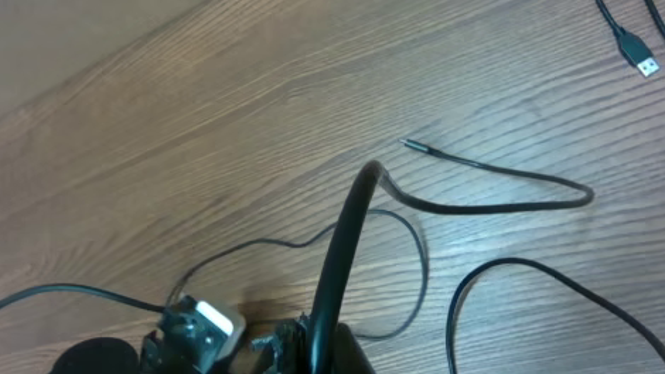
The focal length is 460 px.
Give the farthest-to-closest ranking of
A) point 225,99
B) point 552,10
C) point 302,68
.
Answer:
1. point 225,99
2. point 302,68
3. point 552,10

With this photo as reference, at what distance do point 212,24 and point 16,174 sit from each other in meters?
0.422

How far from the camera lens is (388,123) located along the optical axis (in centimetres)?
47.5

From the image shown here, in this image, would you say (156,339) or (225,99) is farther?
(225,99)

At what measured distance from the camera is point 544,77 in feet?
1.371

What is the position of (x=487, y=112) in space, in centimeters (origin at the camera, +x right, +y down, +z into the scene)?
(14.7, -7.1, 43.6)

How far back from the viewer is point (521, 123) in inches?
16.63

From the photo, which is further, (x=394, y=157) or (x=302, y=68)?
(x=302, y=68)

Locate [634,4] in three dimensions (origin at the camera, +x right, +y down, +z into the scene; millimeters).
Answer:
(261, -157, 394)

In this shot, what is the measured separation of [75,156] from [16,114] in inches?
6.79

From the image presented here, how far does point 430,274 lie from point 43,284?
57.0cm

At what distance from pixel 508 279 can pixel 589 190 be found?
10.3 centimetres

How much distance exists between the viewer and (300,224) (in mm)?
505

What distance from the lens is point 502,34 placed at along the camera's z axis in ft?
1.429

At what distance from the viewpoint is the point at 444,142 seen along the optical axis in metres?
0.449

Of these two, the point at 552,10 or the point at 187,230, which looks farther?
the point at 187,230

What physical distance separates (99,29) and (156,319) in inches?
15.21

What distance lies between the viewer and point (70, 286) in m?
0.641

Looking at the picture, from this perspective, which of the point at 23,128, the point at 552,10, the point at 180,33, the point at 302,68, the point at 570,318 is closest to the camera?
the point at 570,318

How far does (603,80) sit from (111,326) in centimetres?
63.3

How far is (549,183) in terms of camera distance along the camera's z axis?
1.343 ft

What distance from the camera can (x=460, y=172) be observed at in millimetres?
441

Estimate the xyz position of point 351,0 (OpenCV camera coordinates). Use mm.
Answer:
(21, -206, 504)
